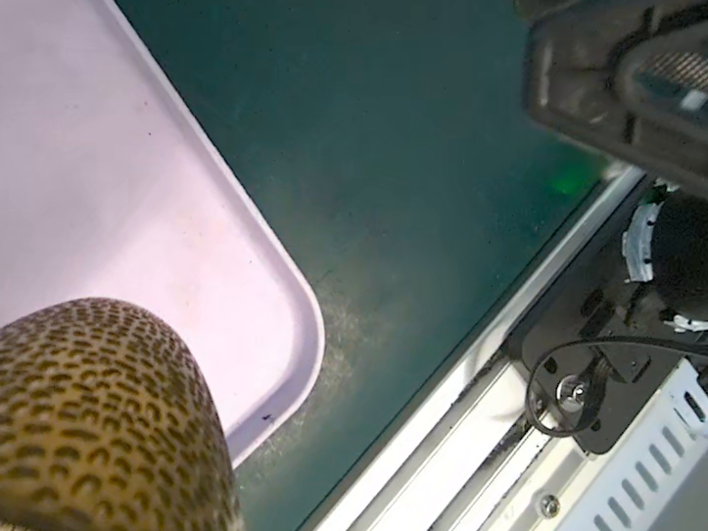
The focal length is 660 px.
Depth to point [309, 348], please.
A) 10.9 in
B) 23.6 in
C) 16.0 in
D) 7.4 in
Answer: A
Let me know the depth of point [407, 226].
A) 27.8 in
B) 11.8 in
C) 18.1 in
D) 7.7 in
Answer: B
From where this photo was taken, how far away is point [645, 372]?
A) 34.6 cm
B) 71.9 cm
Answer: A
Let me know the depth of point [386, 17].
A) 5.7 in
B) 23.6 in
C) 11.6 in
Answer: C
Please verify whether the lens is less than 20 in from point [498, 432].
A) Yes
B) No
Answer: A
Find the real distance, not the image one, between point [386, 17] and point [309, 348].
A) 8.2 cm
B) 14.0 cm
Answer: B
